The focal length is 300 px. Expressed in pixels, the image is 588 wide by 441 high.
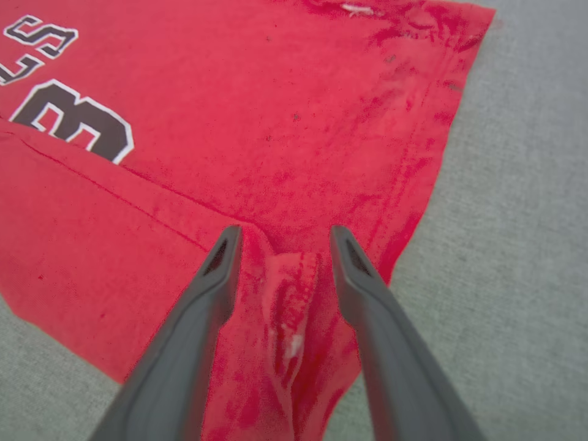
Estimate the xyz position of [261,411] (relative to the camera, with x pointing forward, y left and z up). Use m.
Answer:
(0.115, 0.013, -0.073)

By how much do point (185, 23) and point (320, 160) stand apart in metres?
0.134

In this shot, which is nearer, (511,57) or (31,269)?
(31,269)

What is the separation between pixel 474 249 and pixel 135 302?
0.153m

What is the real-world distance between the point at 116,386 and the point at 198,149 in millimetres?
115

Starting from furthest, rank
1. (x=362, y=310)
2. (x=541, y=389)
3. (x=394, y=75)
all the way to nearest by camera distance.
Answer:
(x=394, y=75), (x=541, y=389), (x=362, y=310)

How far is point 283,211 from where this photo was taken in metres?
0.143

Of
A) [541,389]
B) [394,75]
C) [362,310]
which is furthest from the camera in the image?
[394,75]

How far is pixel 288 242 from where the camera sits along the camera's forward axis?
0.454 ft

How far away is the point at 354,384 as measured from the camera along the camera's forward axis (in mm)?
124

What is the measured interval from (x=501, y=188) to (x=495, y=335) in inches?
2.73

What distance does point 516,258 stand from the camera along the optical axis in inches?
5.38

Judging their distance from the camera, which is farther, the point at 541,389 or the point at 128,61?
the point at 128,61

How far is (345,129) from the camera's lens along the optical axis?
6.04 inches

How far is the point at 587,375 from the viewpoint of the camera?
0.400 ft

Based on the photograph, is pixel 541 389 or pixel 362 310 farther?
pixel 541 389

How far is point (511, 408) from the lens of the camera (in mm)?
119

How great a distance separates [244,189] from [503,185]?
12.6 centimetres

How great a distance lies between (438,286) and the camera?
13.3cm

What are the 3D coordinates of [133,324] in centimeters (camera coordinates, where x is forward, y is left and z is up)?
(12.7, 6.9, -4.5)

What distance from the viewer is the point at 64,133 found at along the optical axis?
15.7 cm

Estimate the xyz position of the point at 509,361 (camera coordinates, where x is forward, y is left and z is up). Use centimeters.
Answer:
(12.4, -8.8, -5.8)

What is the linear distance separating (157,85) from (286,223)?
0.363 feet
